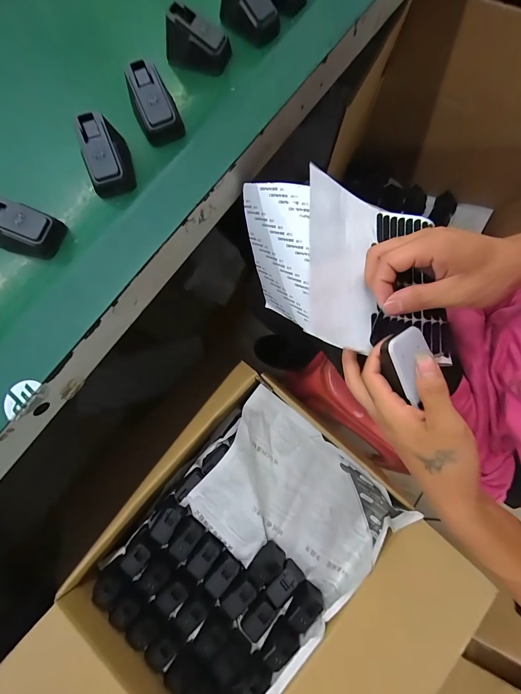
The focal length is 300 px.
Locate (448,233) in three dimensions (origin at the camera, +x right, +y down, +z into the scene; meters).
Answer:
(0.152, -0.092, 0.240)

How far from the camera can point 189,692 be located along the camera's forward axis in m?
0.500

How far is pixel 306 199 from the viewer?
12.07 inches

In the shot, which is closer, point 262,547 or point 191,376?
point 262,547

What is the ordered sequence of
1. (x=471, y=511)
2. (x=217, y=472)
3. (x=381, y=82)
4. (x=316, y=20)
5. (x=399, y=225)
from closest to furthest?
(x=471, y=511), (x=399, y=225), (x=316, y=20), (x=217, y=472), (x=381, y=82)

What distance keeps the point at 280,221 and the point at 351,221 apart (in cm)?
7.4

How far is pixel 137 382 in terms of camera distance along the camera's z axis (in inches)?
37.89

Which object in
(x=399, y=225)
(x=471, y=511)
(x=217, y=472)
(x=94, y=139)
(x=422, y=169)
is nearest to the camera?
(x=471, y=511)

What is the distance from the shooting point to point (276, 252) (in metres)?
0.347

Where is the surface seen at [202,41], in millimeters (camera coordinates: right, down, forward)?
(-64, -340, 328)

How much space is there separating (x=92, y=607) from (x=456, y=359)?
2.287 ft

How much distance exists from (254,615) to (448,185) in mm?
1152

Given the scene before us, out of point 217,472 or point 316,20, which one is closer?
point 316,20

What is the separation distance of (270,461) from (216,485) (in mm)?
110

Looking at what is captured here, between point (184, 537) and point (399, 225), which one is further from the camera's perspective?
point (184, 537)

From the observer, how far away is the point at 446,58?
2.507 ft

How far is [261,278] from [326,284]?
0.483 feet

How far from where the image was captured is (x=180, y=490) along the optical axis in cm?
58.0

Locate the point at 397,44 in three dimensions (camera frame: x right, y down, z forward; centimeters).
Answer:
(30.6, -67.6, 65.9)

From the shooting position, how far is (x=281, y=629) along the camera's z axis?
1.668ft

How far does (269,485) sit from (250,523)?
72mm

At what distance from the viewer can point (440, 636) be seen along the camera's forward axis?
50.0 cm

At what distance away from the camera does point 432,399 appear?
0.803ft
